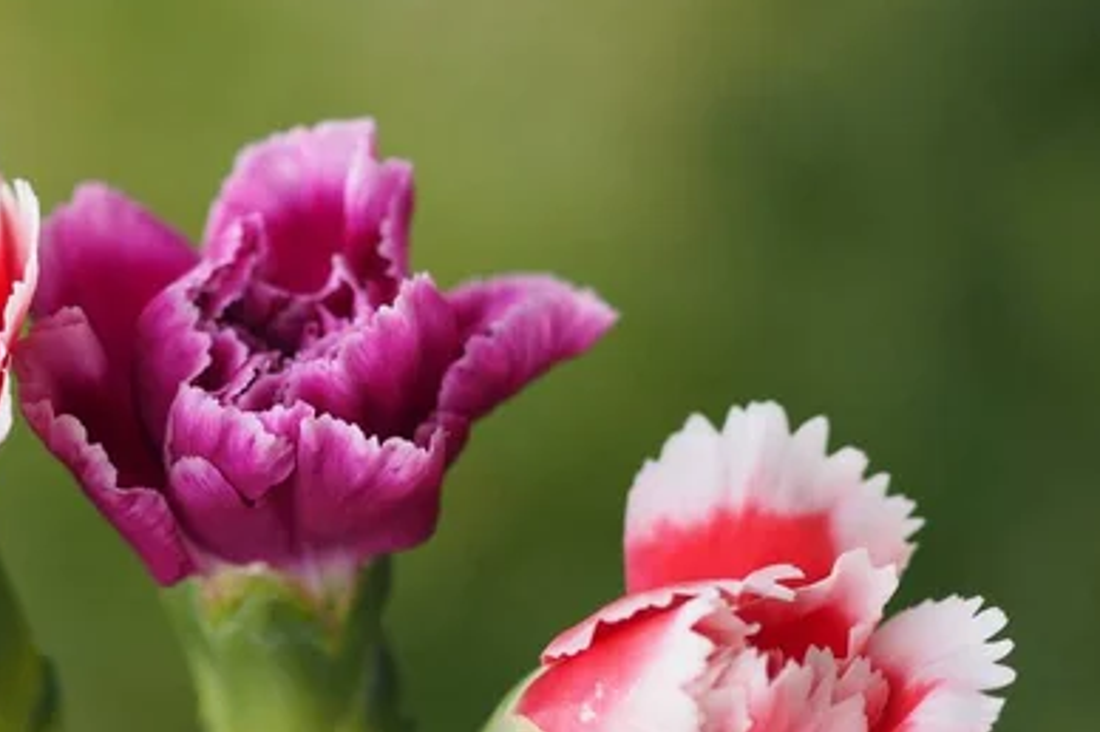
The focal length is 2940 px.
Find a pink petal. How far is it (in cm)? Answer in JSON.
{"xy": [758, 503], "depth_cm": 20.8}
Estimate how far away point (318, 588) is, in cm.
21.9
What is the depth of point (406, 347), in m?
0.203
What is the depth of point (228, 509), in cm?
20.6
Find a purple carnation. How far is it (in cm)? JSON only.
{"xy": [279, 361], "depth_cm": 20.7}
